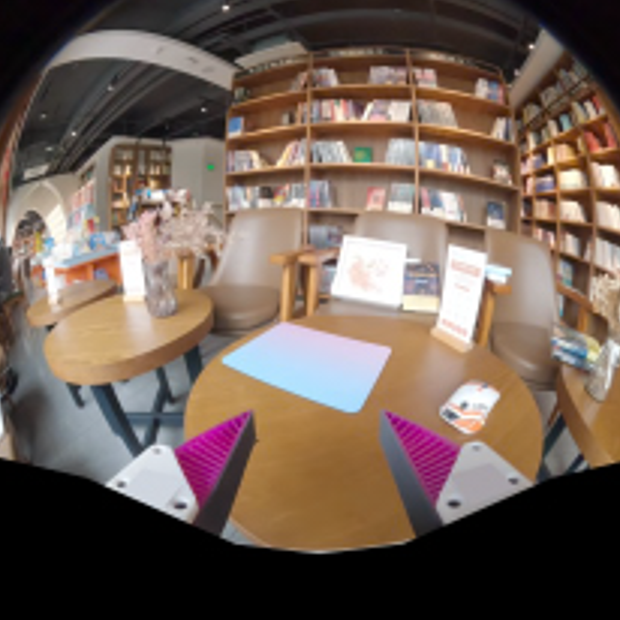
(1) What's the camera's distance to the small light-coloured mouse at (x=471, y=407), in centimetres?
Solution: 29.0 cm
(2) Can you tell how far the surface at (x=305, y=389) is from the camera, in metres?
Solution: 0.393 m
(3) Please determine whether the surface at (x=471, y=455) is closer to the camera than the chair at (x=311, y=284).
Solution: yep
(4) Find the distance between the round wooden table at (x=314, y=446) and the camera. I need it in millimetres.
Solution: 290 mm
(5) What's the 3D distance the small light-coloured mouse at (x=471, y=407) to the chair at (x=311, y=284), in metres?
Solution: 0.805 m
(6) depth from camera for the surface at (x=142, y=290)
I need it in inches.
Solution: 30.5 in
